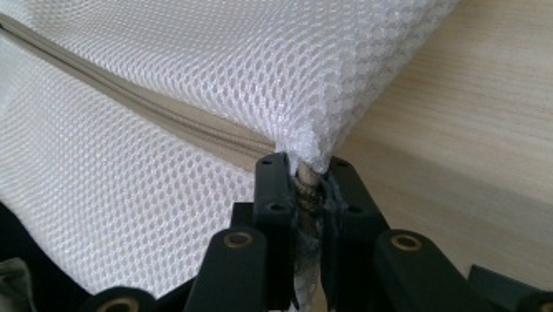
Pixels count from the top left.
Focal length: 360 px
Next, the distance between point (x=158, y=228) and point (x=216, y=112). I need it in inches. A rough figure will do.
Around 2in.
Work out how much farther point (x=65, y=206) lies from the camera than point (x=535, y=90) does. I need it in inches. A rough figure will do.
Around 2in.
In this picture, how far from the camera is point (x=216, y=112) in inches? A rough figure will do.
Around 5in.
how far away is point (x=281, y=195) from the camera in this shot
I need it in inches. A rough figure will do.
Around 3in.
Checking: how far is point (x=65, y=206) from point (x=281, y=195) in inches? A rough figure will do.
Around 6in.
